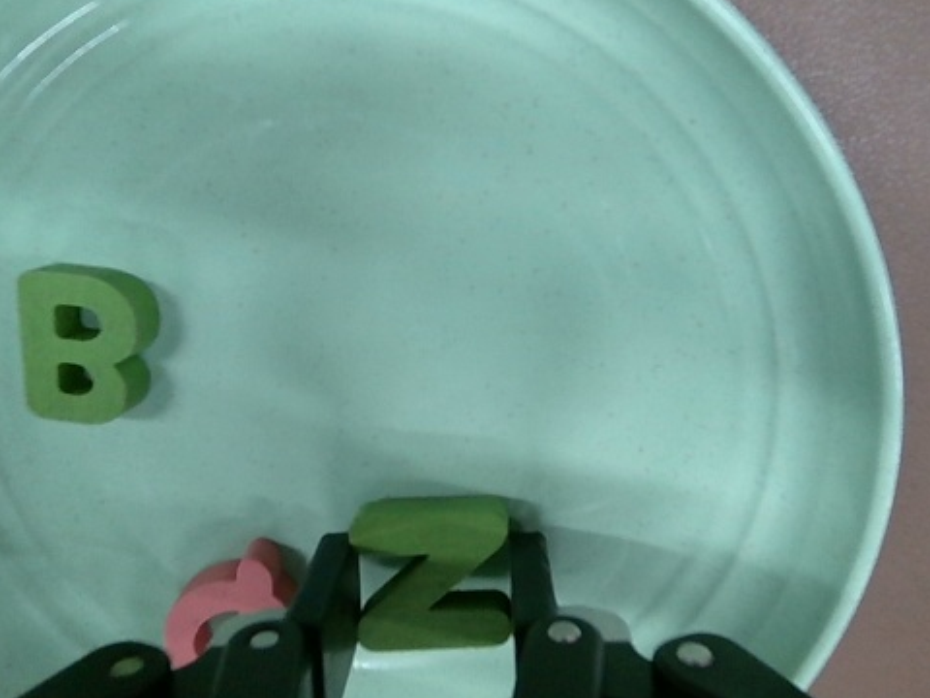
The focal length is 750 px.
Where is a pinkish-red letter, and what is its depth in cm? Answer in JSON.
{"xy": [227, 600], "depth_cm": 16.0}
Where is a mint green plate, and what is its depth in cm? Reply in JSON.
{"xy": [710, 103], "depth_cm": 12.2}
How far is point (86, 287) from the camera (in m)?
0.144
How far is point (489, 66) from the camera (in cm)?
13.3
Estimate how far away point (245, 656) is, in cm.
11.2
